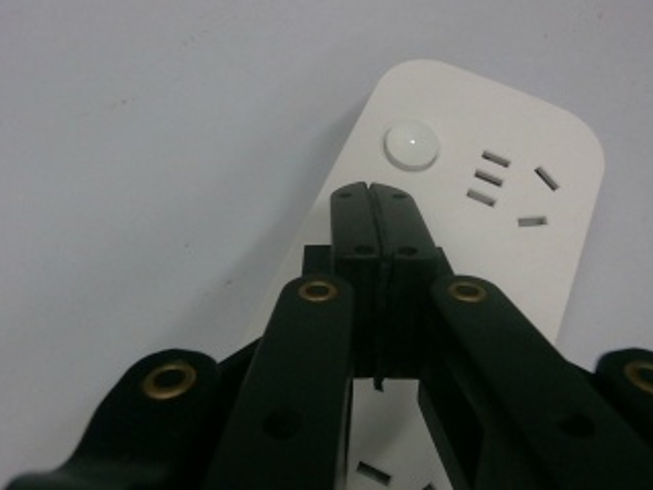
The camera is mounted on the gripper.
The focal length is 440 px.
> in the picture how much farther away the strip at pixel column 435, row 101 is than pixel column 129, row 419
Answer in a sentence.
Depth-wise, the strip at pixel column 435, row 101 exceeds pixel column 129, row 419 by 7.5 cm.
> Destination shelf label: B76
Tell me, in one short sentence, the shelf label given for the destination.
The destination shelf label is B76.
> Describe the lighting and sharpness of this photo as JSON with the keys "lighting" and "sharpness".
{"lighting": "dim and greyish, with soft shadows", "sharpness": "slightly soft and grainy"}
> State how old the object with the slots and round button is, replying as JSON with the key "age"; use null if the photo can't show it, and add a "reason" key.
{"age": null, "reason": "The photo doesn't show how old it is, so I can't tell."}
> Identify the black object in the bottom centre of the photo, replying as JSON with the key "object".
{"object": "robot gripper"}
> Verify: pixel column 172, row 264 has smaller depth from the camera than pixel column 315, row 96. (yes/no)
yes
